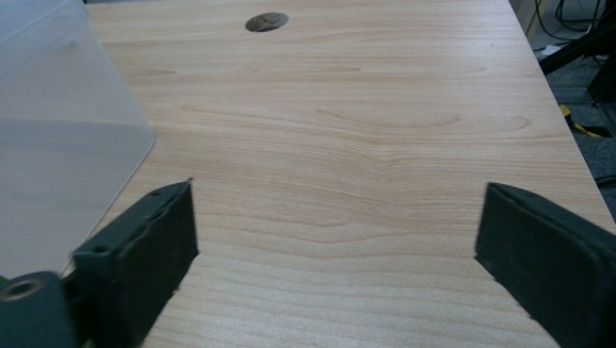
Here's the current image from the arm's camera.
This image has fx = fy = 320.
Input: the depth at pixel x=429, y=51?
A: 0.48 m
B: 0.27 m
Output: B
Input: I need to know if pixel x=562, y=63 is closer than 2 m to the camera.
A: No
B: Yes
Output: B
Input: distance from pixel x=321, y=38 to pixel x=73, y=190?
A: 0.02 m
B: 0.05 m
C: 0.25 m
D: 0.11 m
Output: C
